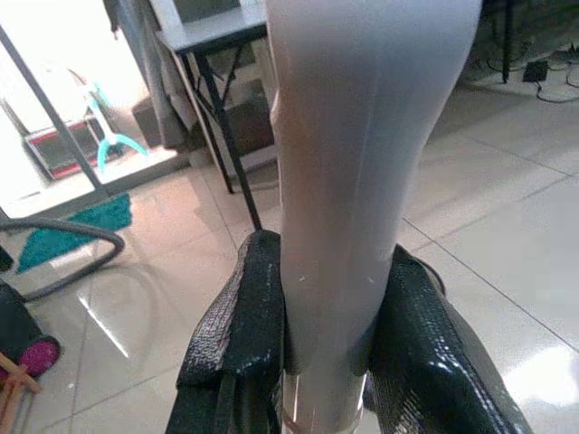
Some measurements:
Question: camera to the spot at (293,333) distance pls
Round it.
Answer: 0.07 m

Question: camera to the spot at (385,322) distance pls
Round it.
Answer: 0.07 m

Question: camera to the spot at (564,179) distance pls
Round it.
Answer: 1.05 m

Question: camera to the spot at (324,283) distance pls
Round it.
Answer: 0.06 m

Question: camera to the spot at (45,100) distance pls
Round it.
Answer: 1.38 m

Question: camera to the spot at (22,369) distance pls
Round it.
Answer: 0.87 m

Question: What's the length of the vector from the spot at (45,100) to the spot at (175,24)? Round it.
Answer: 0.63 m

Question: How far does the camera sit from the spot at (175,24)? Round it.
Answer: 1.16 m

